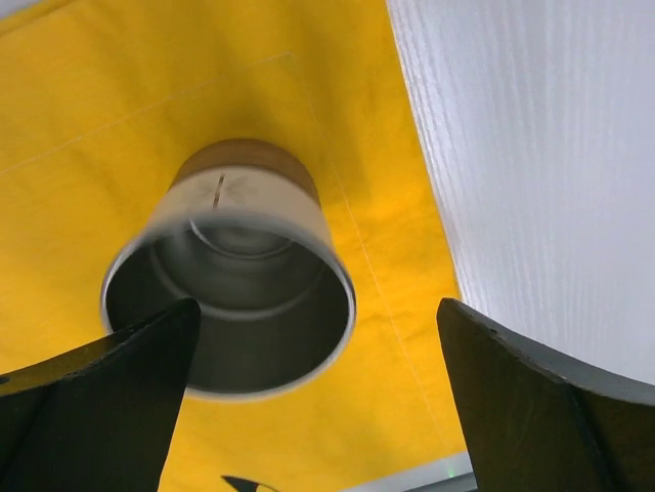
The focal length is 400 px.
> Looking at this photo, what's the depth of the spot at <483, 19>? (Unit: m) Just the number.
0.160
> When you look at this picture and think about how far things are from the camera, which would you say is nearer, the spot at <96, 89> or the spot at <409, 191>?
spot at <96, 89>
> Is the spot at <125, 390> more distant from the camera than 0.17 m? (yes/no)
No
> What's the distance to the spot at <352, 320> from the camera position? (Unit: m) Just the number.
0.132
> What depth would a depth sensor at the camera report for the spot at <72, 23>? (Unit: m) Just the number.
0.146
> How long would a straight line from the spot at <409, 191> to the spot at <72, 23> be? (Unit: m) Just the number.
0.154
